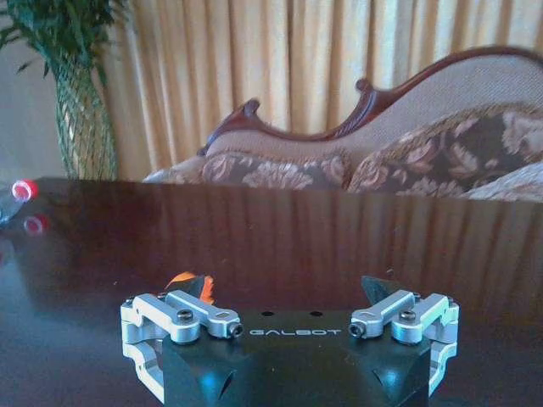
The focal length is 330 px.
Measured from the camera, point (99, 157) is 2.0 metres away.
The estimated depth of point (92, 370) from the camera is 0.2 metres.
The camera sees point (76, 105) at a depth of 1.8 metres.
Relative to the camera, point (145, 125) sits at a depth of 2.5 metres.
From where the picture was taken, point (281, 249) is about 0.4 metres away.
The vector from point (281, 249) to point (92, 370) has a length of 0.2 metres.
